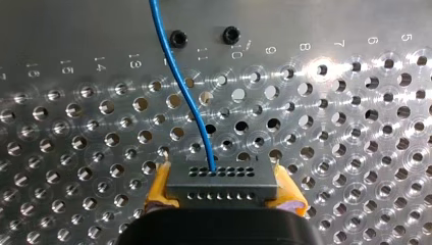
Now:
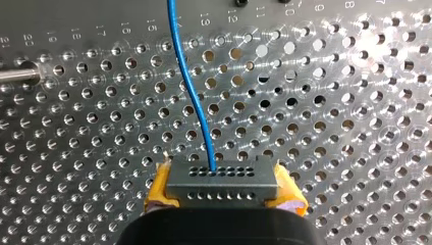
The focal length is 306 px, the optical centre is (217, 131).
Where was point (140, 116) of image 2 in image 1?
[55, 178]
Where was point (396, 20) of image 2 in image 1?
[357, 65]
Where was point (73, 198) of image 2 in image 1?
out of view
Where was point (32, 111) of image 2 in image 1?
out of view
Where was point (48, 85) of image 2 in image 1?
out of view
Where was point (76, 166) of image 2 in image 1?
out of view
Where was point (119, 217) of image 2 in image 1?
out of view
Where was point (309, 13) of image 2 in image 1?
[259, 56]
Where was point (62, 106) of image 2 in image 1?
out of view
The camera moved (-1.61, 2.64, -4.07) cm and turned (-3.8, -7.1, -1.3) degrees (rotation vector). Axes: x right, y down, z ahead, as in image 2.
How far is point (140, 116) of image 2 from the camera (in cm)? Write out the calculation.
Same point in image 1: (55, 178)
Lens distortion: small
Corrected for the turn = (55, 178) rotated by (3.8, 7.1, 1.3) degrees = (101, 152)
Parallax in x = 101 - 140 = -39 px
Pixels from centre = 101 - 217 = -116 px
Depth = (focal length · move right - pixels from centre · move ahead) / parallax = (306 · (-1.61) - (-116) · (-4.07)) / (-39) = (-492.66 - 472.12) / (-39) = -964.78 / (-39) = 24.7 cm
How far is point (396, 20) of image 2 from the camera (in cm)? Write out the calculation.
Same point in image 1: (357, 65)
Lens distortion: small
Corrected for the turn = (357, 65) rotated by (3.8, 7.1, 1.3) degrees = (411, 42)
Parallax in y = 42 - 20 = 22 px
Pixels from centre = 42 - 131 = -89 px
Depth = (focal length · move down - pixels from centre · move ahead) / parallax = (306 · 2.64 - (-89) · (-4.07)) / 22 = (807.84 - 362.23) / 22 = 445.61 / 22 = 20.3 cm
